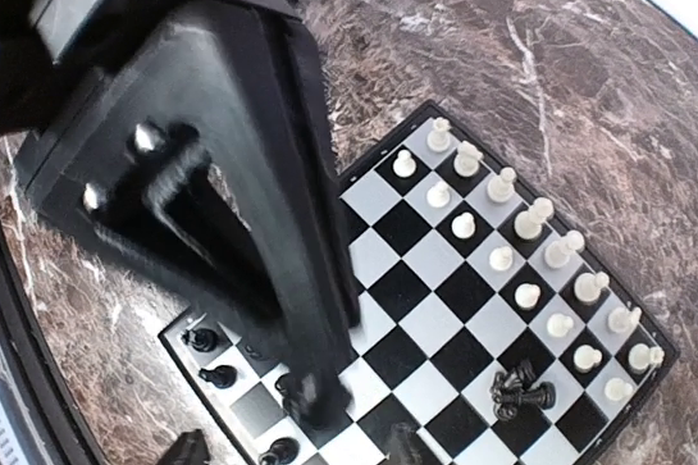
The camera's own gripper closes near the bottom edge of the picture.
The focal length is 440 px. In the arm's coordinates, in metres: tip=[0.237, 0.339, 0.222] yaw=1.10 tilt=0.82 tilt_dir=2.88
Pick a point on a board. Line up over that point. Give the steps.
Board: pixel (443, 326)
Going straight down, the gripper lands at: (362, 408)
Error right in the picture ≈ 0.056 m
Error up in the picture ≈ 0.052 m
Picture right, in the arm's axes = (cos(yaw), sin(yaw)) = (cos(1.10), sin(1.10)) = (0.454, 0.891)
Picture up, in the arm's axes = (-sin(yaw), cos(yaw)) = (-0.891, 0.454)
Move = error right × picture right + error up × picture up = 0.056 × (0.454, 0.891) + 0.052 × (-0.891, 0.454) = (-0.021, 0.074) m
Target = tip + move = (0.237, 0.339) + (-0.021, 0.074) = (0.216, 0.413) m
Length of the move = √((-0.021)² + 0.074²) = 0.077 m
Already lined up (within 0.02 m)? 0.077 ≥ 0.02, so no
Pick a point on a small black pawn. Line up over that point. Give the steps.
Small black pawn: pixel (222, 377)
Going straight down, the gripper lands at: (362, 408)
Error right in the picture ≈ -0.093 m
Error up in the picture ≈ 0.021 m
Picture right, in the arm's axes = (cos(yaw), sin(yaw)) = (cos(1.10), sin(1.10)) = (0.454, 0.891)
Picture up, in the arm's axes = (-sin(yaw), cos(yaw)) = (-0.891, 0.454)
Move = error right × picture right + error up × picture up = -0.093 × (0.454, 0.891) + 0.021 × (-0.891, 0.454) = (-0.061, -0.073) m
Target = tip + move = (0.237, 0.339) + (-0.061, -0.073) = (0.176, 0.266) m
Length of the move = √((-0.061)² + (-0.073)²) = 0.095 m
Already lined up (within 0.02 m)? 0.095 ≥ 0.02, so no
